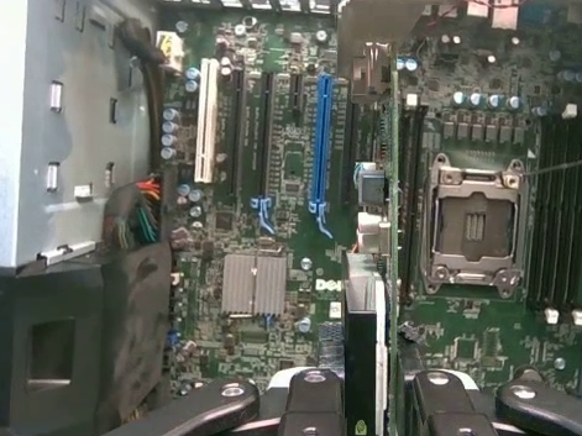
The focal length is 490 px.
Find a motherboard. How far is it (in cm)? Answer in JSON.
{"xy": [492, 126], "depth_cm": 35.2}
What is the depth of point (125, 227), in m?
0.284
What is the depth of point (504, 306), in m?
0.361
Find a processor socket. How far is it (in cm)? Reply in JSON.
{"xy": [471, 231], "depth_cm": 35.5}
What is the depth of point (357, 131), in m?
0.349
